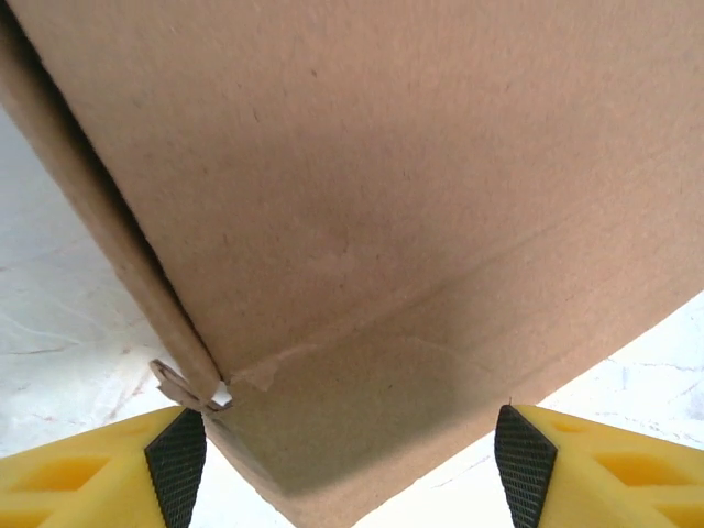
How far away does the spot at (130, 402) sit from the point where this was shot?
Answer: 12.0 cm
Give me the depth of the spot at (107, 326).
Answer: 11.5 cm
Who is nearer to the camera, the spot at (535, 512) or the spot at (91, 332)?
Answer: the spot at (535, 512)
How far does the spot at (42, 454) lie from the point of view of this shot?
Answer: 6.8 cm
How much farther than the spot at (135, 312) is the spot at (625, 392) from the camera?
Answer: 6.5 cm
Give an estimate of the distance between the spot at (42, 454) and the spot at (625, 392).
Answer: 20.4 cm
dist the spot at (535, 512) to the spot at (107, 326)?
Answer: 10.9 cm
